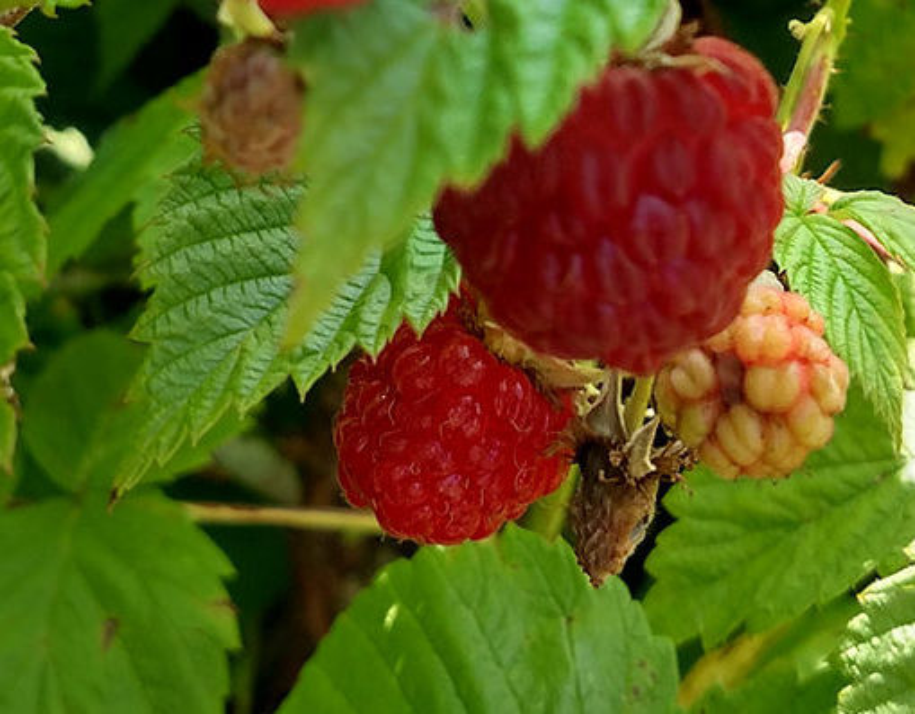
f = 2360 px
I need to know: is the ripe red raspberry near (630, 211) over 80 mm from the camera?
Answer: yes
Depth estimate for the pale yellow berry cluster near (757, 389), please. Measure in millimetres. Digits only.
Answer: 159
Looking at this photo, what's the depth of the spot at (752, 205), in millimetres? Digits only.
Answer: 143
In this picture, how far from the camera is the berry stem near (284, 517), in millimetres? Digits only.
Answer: 235
